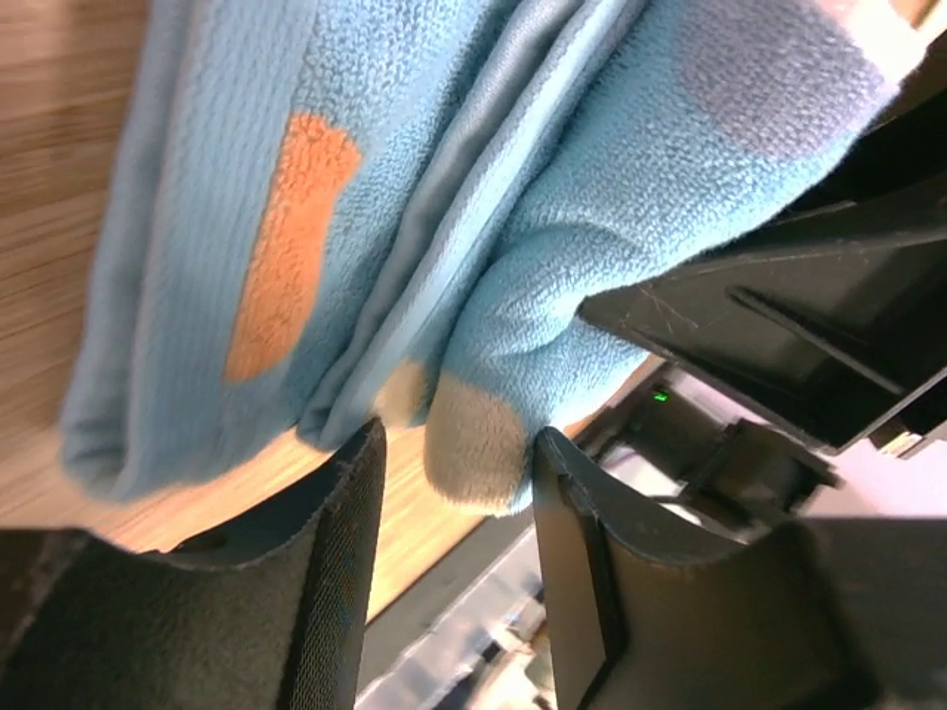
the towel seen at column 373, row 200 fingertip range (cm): 6.5
